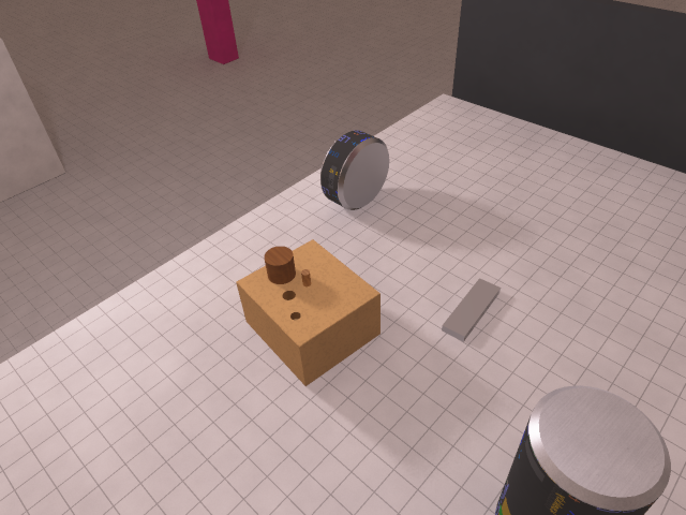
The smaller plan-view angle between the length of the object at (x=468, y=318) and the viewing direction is 40 degrees.
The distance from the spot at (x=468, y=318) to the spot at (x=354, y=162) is 20.2 cm.
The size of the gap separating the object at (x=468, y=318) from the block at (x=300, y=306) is 5.5 cm.
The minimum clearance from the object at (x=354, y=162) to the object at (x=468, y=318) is 16.4 cm.
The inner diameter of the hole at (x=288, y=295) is 1.1 cm.
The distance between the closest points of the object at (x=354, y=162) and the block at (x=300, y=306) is 9.1 cm.
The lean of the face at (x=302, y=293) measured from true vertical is 90 degrees.
